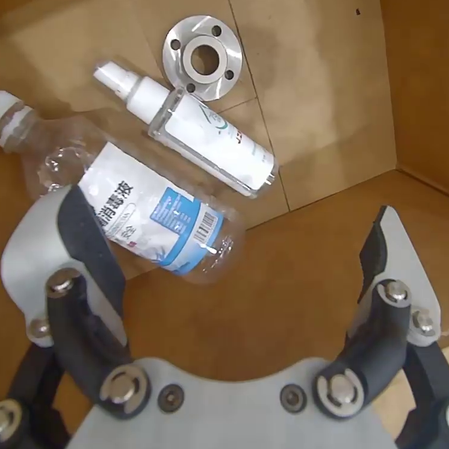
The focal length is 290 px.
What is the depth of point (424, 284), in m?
0.089
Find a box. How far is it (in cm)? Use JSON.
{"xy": [437, 63], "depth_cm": 18.5}
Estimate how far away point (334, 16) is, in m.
0.212
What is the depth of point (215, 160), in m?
0.211
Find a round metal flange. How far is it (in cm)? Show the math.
Position in the image: (189, 39)
Edges: (166, 37), (239, 74)
Span in the image = sqrt((239 - 166)**2 + (74 - 37)**2) = 82 px
True span ~ 5.6 cm
Depth = focal length * true span / span in the image = 290 * 5.6 / 82 = 19.8 cm
